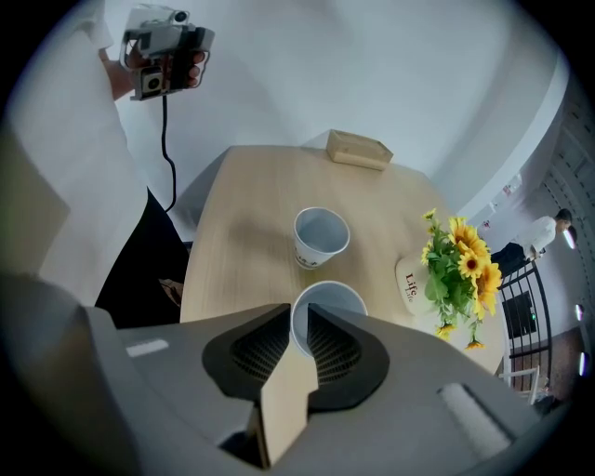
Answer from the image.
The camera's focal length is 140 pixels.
1. Which one is closer up, point (396, 308) or point (325, 121)?
Going with point (396, 308).
2. Which one is closer up, point (202, 218) or point (234, 147)?
Going with point (202, 218).
3. Which one is closer up, point (204, 282) or point (297, 195)?
Going with point (204, 282).
